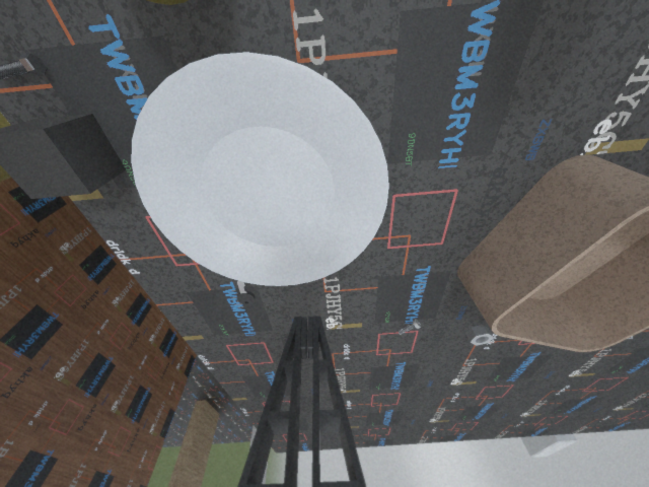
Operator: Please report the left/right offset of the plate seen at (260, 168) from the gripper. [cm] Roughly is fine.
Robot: I'd say 4 cm left.
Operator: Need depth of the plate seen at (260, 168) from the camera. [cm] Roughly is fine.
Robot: Looks like 18 cm.
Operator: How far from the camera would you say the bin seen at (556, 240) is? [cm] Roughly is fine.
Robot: Estimated at 18 cm.
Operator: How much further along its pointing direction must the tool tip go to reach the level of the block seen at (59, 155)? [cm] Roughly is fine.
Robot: That'd be 8 cm.
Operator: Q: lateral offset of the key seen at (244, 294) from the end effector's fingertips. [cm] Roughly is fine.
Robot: Around 8 cm left.
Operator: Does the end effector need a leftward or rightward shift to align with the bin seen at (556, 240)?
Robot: Easy: right.
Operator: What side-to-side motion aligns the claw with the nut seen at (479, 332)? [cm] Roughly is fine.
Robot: 21 cm right or so.
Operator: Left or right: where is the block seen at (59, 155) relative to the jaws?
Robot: Left for the block seen at (59, 155).
